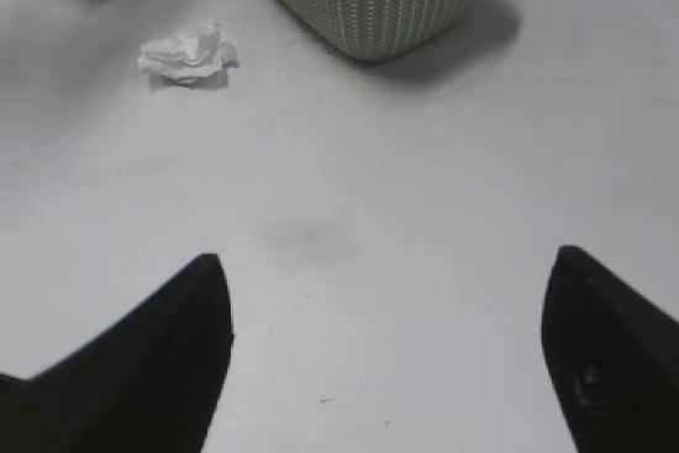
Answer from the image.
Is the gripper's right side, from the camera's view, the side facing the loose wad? No.
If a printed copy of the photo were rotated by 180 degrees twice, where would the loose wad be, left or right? Left.
